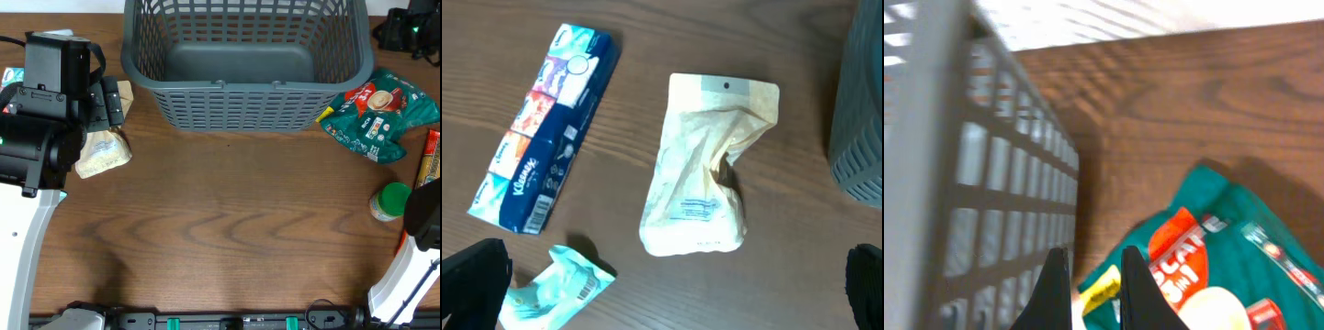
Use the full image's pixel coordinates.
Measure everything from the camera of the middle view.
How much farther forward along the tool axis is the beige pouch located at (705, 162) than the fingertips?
26.5 cm or so.
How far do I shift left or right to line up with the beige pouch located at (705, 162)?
Just about 3.1 cm to the right.
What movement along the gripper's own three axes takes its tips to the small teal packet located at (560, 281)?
Move 12.9 cm to the left, 24.1 cm down and 20.4 cm forward.
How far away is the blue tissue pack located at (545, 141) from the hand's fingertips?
It measures 35.3 cm.
